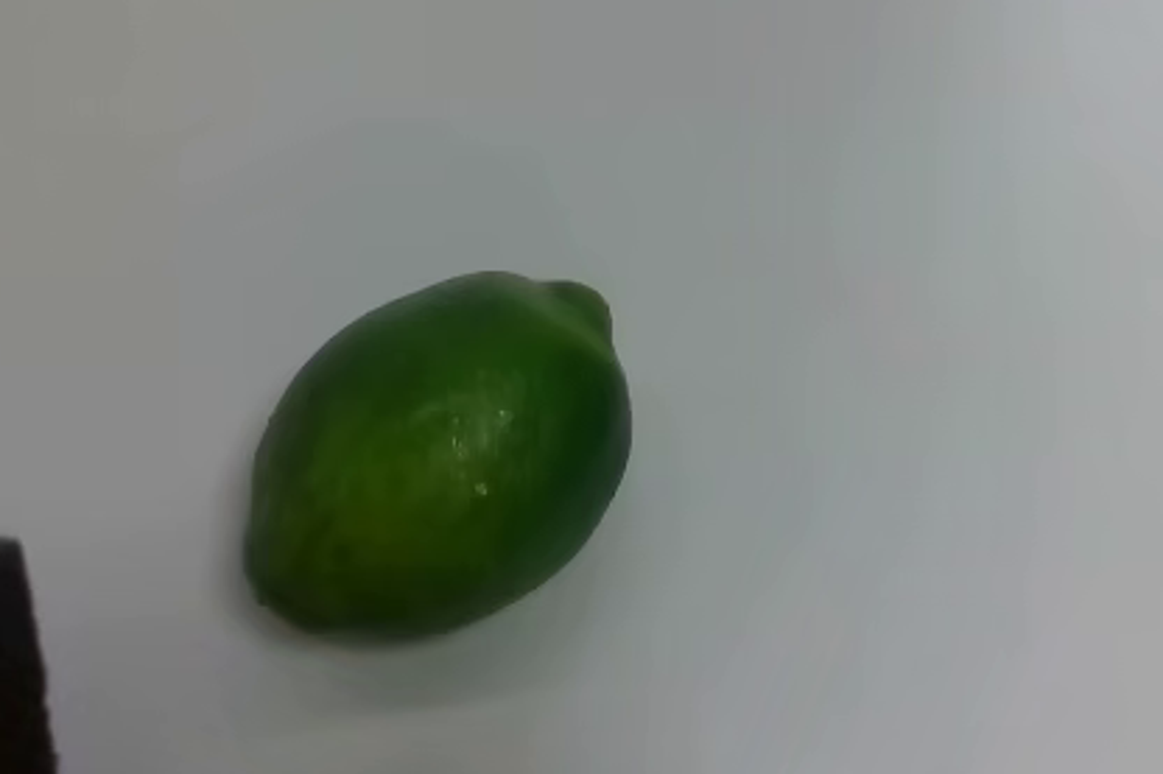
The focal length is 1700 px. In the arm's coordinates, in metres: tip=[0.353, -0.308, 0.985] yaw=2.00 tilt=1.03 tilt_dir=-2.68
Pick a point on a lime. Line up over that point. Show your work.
Lime: at (443, 451)
Going straight down, the gripper lands: below the image
Error right in the image ≈ -0.060 m
Error up in the image ≈ 0.119 m
Image right, in the arm's axes = (cos(yaw), sin(yaw)) = (cos(2.00), sin(2.00)) = (-0.416, 0.909)
Image up, in the arm's axes = (-sin(yaw), cos(yaw)) = (-0.909, -0.416)
Move = error right × image right + error up × image up = -0.060 × (-0.416, 0.909) + 0.119 × (-0.909, -0.416) = (-0.083, -0.104) m
Target = tip + move = (0.353, -0.308) + (-0.083, -0.104) = (0.270, -0.412) m
Length of the move = √((-0.083)² + (-0.104)²) = 0.133 m
Lined up before moving (within 0.02 m)? 0.133 ≥ 0.02, so no
